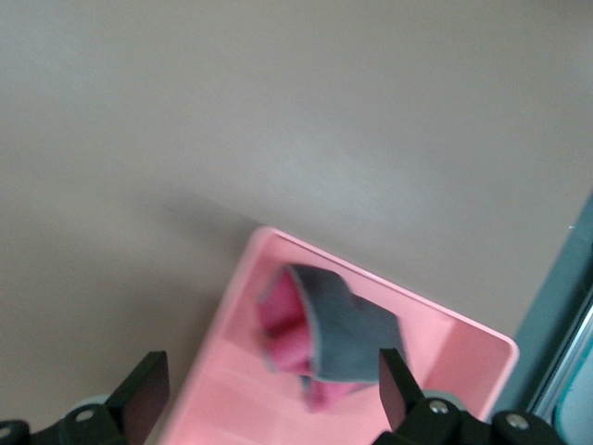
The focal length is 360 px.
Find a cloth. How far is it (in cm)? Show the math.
Location: (337, 330)
Edges: (284, 372), (357, 296)
Size in the image = √((357 - 284)² + (372 - 296)²) = 105 px
Physical size ≈ 10.8 cm
Distance = focal length · physical size / size in the image = 360 · 10.8 / 105 = 37.0 cm
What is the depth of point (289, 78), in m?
0.39
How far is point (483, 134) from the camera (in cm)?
39.0
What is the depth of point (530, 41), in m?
0.38
